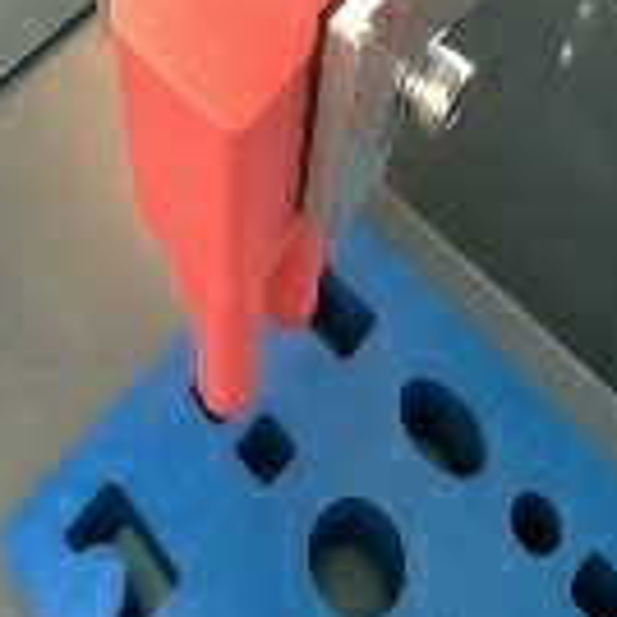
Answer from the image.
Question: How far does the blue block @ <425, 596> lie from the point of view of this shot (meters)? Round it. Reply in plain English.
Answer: Relative to the camera, the blue block @ <425, 596> sits at a depth of 0.33 meters.

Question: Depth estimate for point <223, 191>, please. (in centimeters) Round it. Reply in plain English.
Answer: From the viewpoint of this photo, point <223, 191> is 11 centimeters away.

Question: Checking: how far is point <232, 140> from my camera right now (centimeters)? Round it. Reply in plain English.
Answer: The distance between the lens and point <232, 140> is 11 centimeters.

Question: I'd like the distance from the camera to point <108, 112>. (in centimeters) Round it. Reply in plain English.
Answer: Point <108, 112> lies at roughly 50 centimeters from the camera.

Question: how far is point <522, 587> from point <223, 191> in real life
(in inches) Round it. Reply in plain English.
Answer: The Euclidean distance from point <223, 191> to point <522, 587> measures 11 inches.

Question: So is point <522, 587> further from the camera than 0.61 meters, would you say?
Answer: No

